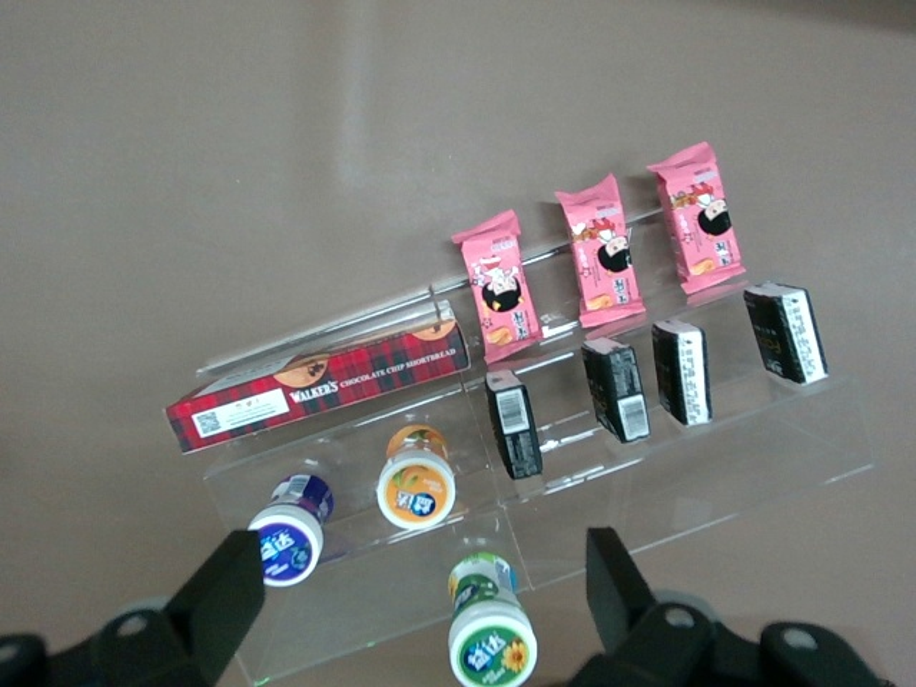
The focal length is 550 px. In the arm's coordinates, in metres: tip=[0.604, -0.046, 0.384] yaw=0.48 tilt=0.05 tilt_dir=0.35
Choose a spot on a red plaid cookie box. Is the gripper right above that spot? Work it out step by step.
Red plaid cookie box: pixel (281, 392)
Going straight down, the gripper lands at: (436, 364)
Error right in the picture ~ -0.121 m
Error up in the picture ~ -0.018 m
Picture right, in the arm's axes = (cos(yaw), sin(yaw)) = (cos(0.48), sin(0.48)) = (0.887, 0.462)
Picture up, in the arm's axes = (-sin(yaw), cos(yaw)) = (-0.462, 0.887)
Move = error right * picture right + error up * picture up = -0.121 * (0.887, 0.462) + (-0.018) * (-0.462, 0.887) = (-0.099, -0.072) m
Goal = tip + move = (0.604, -0.046) + (-0.099, -0.072) = (0.505, -0.118) m
Distance to move = sqrt((-0.099)**2 + (-0.072)**2) = 0.122 m
Lined up (within 0.02 m)? 0.122 >= 0.02, so no
